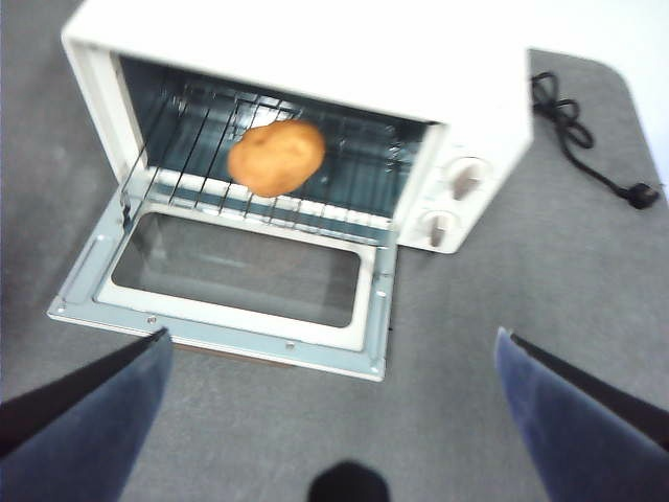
does the spot at 92,252 exceed 25 cm in distance from the camera
True or false?
true
Could you figure out which of the potato and the spot at 430,324 is farther away?
the spot at 430,324
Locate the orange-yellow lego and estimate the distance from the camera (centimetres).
No orange-yellow lego in view, so I can't say.
Check whether the distance from the camera to the spot at 531,87 exceeds 100 cm. True or false?
false
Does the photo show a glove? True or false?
false
Find an oven and give the pixel.
313,52
